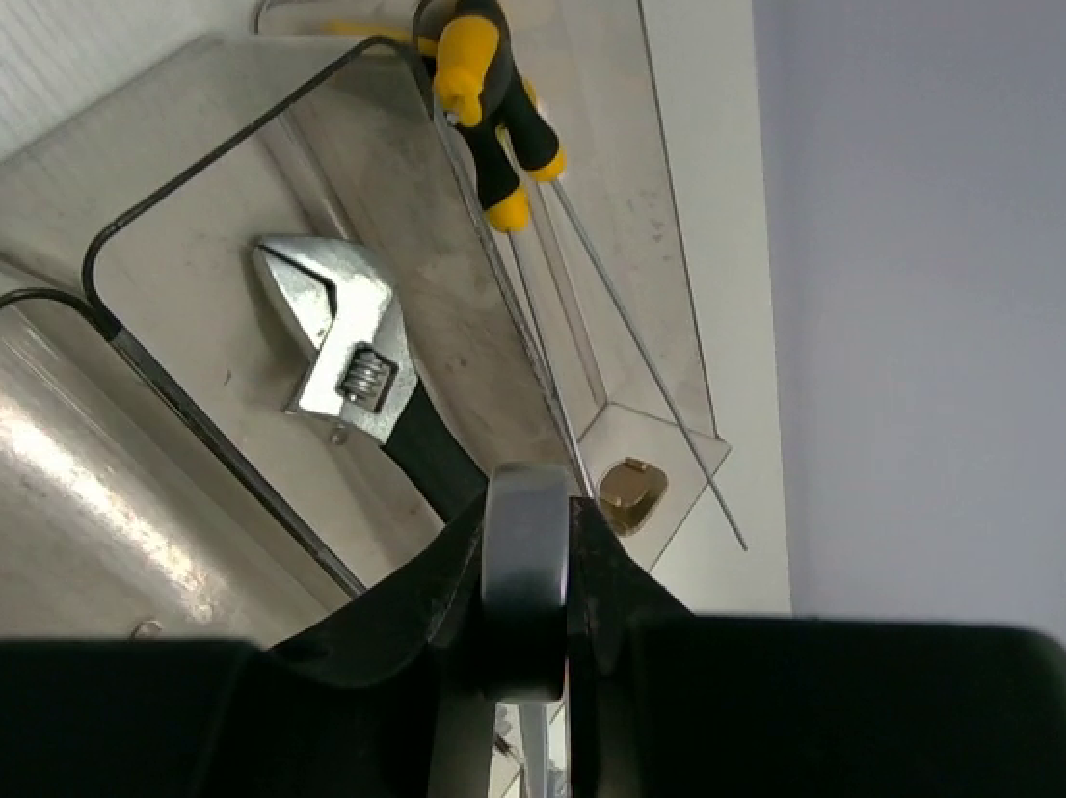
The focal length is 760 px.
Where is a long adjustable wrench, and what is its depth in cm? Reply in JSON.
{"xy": [328, 286], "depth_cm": 20.2}
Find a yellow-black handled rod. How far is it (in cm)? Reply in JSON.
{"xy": [475, 41], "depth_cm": 18.3}
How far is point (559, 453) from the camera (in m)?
0.247
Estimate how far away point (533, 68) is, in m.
0.258
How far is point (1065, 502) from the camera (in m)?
0.501
